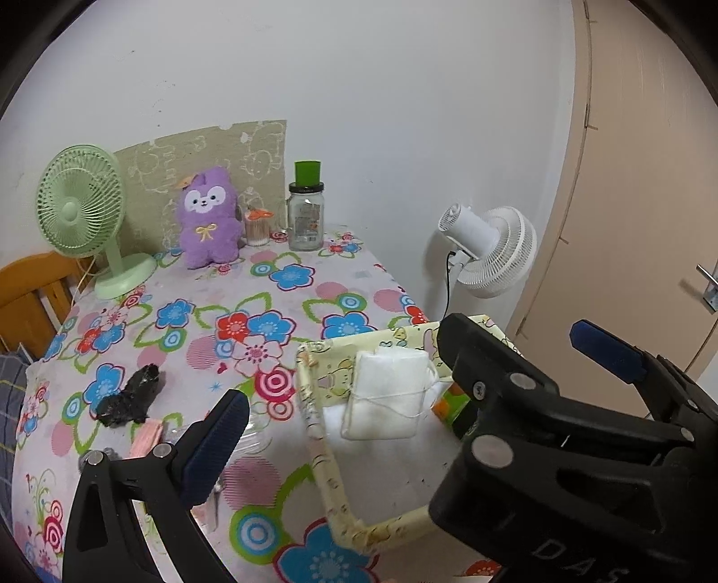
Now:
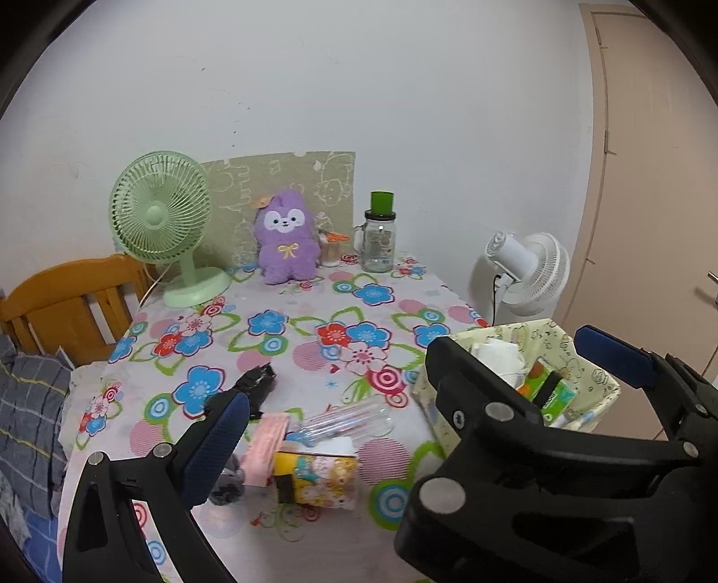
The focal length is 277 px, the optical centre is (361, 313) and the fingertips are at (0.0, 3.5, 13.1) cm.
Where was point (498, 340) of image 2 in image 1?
[397, 348]
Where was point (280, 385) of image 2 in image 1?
[167, 385]
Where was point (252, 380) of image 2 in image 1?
[137, 382]
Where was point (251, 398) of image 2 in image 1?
[136, 402]
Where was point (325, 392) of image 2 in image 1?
[207, 396]
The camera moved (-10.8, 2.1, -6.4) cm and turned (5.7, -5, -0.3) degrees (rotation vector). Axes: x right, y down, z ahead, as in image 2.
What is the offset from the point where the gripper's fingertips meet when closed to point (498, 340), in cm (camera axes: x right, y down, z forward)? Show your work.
In image 1: (397, 348)
Lens distortion: too large to triangulate
Estimated depth: about 28.7 cm
Right of the camera: about 15.5 cm
Down from the camera: about 3.1 cm
Offset = (right, down, depth) - fingertips = (15.5, 3.1, 28.7) - (0.0, 3.5, 13.1) = (15.5, -0.4, 15.6) cm
Would closing now pinch that exact spot? no
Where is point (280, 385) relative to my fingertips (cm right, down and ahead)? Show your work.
In image 1: (167, 385)
Lens distortion: too large to triangulate
Estimated depth: about 34.7 cm
Right of the camera: about -10.8 cm
Down from the camera: about 9.5 cm
Offset = (right, down, depth) - fingertips = (-10.8, 9.5, 34.7) - (0.0, 3.5, 13.1) = (-10.8, 6.0, 21.6) cm
Would closing now pinch that exact spot? no
